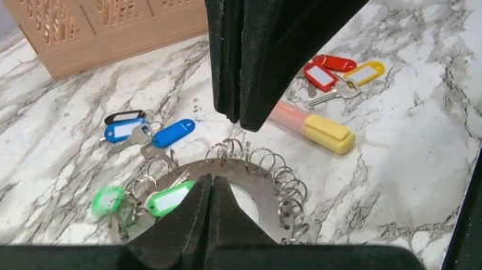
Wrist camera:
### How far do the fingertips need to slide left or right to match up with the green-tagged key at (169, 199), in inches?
1.8 inches to the left

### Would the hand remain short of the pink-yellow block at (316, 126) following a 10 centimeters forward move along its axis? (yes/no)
yes

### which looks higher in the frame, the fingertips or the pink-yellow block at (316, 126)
the pink-yellow block at (316, 126)

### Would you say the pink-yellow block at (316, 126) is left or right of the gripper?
right

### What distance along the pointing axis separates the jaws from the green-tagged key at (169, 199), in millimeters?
84 millimeters

